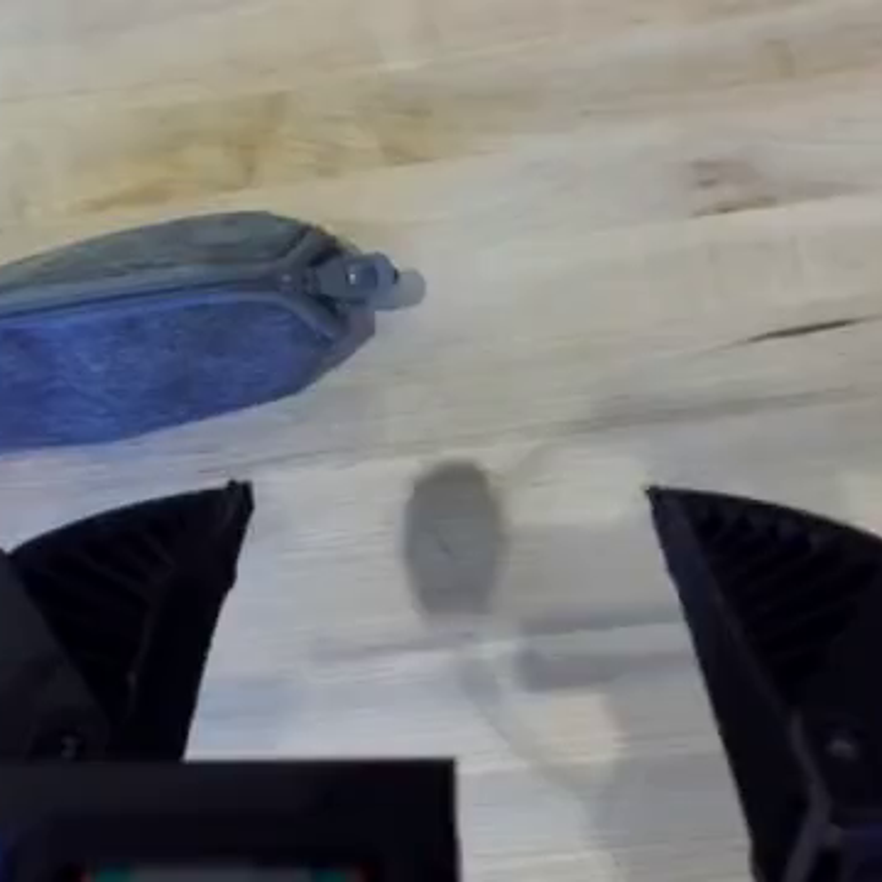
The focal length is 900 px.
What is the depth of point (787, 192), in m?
0.408
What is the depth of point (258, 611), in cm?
41.7
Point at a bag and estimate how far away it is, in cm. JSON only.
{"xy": [170, 322], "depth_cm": 35.9}
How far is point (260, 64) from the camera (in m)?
0.437
